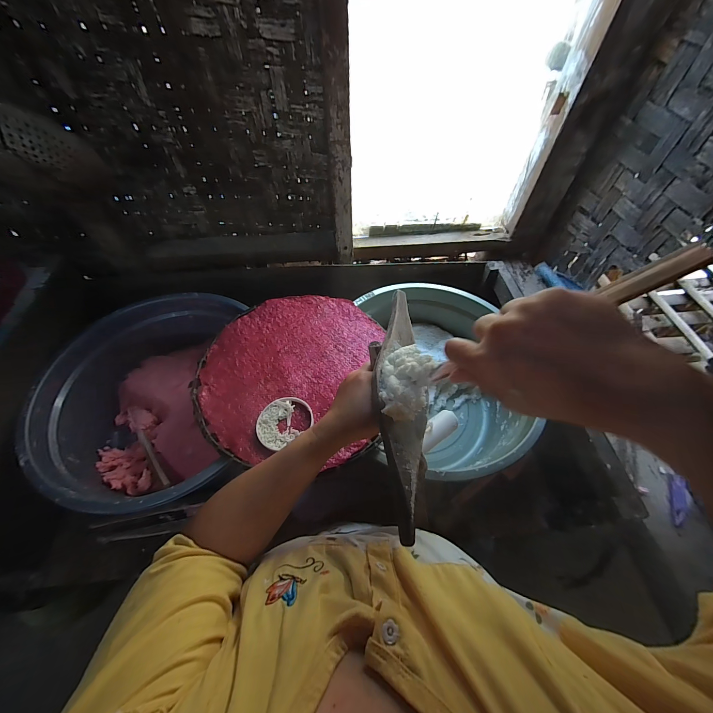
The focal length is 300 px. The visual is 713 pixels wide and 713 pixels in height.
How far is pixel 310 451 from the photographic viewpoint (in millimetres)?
309

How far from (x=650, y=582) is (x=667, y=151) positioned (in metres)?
0.709

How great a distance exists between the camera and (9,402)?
0.469 meters

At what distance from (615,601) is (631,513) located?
10.48 inches

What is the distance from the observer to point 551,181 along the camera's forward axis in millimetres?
690

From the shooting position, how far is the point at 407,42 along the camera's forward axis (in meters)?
0.695

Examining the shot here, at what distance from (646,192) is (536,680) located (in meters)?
0.750

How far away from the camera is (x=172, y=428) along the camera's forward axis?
0.586 metres

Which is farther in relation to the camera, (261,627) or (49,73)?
(49,73)

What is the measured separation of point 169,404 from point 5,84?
54.8 cm

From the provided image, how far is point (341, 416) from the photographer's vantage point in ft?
1.028

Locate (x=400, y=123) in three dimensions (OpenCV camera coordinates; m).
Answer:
(0.116, -0.620, 0.795)

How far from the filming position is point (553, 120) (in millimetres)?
619

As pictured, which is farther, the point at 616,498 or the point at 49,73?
the point at 49,73

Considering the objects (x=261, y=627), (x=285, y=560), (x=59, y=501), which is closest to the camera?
(x=261, y=627)

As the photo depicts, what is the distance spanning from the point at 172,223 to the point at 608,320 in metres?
0.922

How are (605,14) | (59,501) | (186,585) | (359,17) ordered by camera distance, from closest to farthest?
1. (186,585)
2. (59,501)
3. (605,14)
4. (359,17)

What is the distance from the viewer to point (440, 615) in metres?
0.226

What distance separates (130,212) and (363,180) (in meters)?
0.603

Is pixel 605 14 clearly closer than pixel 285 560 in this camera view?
No

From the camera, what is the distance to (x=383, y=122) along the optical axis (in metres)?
0.792

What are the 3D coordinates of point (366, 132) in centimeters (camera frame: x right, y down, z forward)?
(2.7, -60.1, 80.1)

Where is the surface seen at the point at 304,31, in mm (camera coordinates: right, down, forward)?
(-89, -551, 506)
